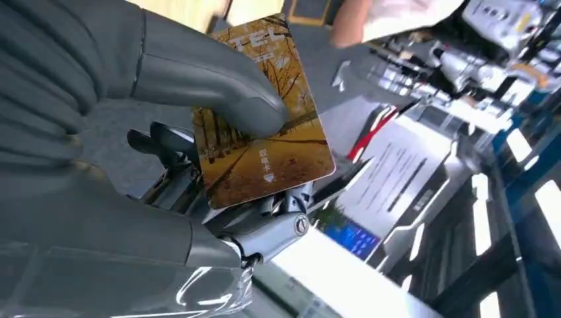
Please verify whether the lens is less than 1 meter from the surface at x=473, y=52. Answer in JSON.
Answer: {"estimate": false}
which is deeper the surface at x=524, y=67 or the surface at x=350, y=306
Answer in JSON.
Answer: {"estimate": "surface at x=350, y=306"}
Would you say the surface at x=546, y=35 sits under 0.7 meters away from the camera? Answer in JSON.
Answer: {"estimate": false}
Need depth of the surface at x=462, y=31 from the camera. Answer in meters. A rough figure will do. Answer in JSON.
Answer: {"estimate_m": 1.7}
Say whether the surface at x=537, y=15 is located less than 3 meters from the camera that shot this. Answer in JSON.
Answer: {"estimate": true}
If you stretched a string from the surface at x=462, y=31 straight to the surface at x=321, y=191, how long would it be? Answer in meters. A rough figure will do. Answer in JSON.
Answer: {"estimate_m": 1.3}
